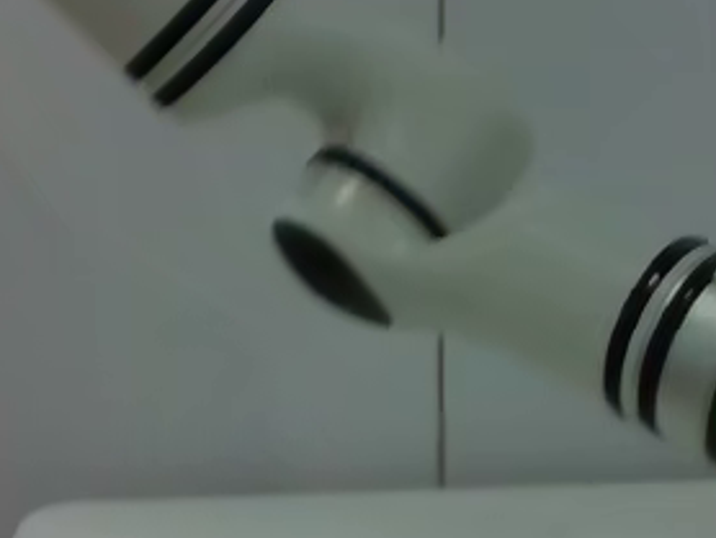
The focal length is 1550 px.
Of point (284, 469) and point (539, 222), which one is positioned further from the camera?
point (284, 469)

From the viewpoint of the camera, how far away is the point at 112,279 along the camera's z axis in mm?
817

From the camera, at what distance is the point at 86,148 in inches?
31.68

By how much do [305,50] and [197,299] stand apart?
1.160ft

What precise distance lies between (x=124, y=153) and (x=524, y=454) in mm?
267

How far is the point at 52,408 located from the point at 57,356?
2.8 centimetres

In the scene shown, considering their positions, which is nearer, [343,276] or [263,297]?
[343,276]

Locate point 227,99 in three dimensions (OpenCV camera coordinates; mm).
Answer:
(-40, -52, 489)

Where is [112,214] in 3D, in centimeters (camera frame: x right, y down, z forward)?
(-12.6, -2.7, 81.1)

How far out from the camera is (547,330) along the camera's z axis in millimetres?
466

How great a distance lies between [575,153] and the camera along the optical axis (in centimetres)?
82.2

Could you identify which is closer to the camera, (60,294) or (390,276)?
(390,276)

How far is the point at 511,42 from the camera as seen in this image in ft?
2.656

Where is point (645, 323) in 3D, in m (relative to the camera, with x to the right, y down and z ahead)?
(0.084, 0.016, 0.450)

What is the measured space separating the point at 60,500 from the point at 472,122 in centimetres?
43.0

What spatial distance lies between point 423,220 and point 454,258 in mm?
16

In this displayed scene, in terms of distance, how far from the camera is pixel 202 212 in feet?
2.672

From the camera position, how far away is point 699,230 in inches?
32.82

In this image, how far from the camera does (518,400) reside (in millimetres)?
844

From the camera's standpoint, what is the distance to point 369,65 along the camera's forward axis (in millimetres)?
493

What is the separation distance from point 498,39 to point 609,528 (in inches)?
10.15
